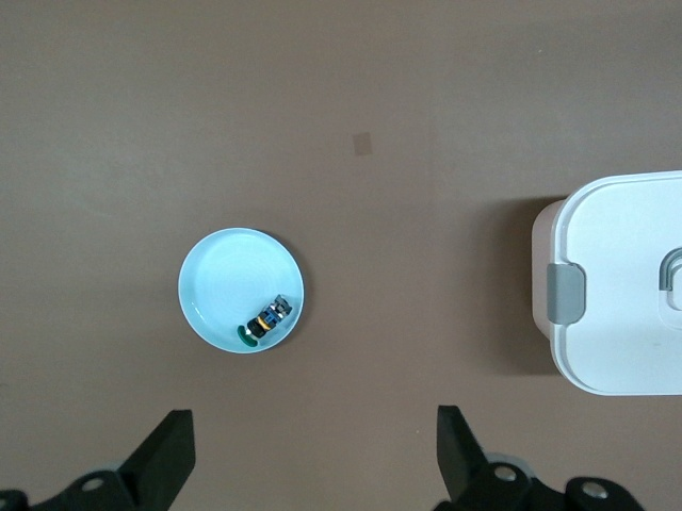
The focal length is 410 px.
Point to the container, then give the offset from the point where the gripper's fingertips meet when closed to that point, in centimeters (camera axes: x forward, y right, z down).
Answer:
(628, 287), offset (26.3, 30.7, -3.3)

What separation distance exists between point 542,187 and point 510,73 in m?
0.160

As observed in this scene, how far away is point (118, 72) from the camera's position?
585mm

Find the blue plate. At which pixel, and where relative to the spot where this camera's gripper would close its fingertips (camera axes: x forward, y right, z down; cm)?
(224, 277), offset (44.7, -16.7, -3.7)

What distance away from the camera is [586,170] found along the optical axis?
22.07 inches

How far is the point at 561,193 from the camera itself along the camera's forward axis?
56.7 cm

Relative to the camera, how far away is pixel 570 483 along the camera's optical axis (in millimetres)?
99

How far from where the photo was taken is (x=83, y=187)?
61.0cm

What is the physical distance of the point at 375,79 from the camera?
56.3 cm

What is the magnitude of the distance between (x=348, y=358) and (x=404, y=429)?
140 millimetres

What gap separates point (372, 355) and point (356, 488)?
0.220 metres

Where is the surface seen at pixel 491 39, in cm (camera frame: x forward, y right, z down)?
(54.7, 19.7, -29.4)

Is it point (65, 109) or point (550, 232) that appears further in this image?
point (65, 109)

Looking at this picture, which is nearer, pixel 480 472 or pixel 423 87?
pixel 480 472

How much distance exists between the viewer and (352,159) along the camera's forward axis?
579 millimetres

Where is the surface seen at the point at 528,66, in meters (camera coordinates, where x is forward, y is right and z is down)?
(0.548, 0.246, -0.259)

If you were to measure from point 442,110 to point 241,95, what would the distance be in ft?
0.921

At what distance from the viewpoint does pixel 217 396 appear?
2.096ft
